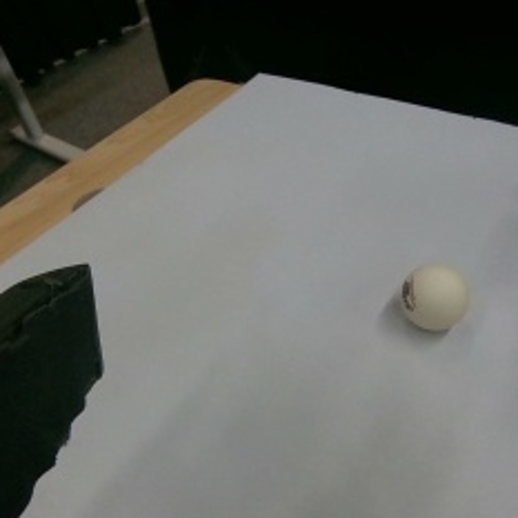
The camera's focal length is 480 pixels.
How wide does the ball at 434,296 measure (centimetres)? Round it. Write numbers in words. Four centimetres.
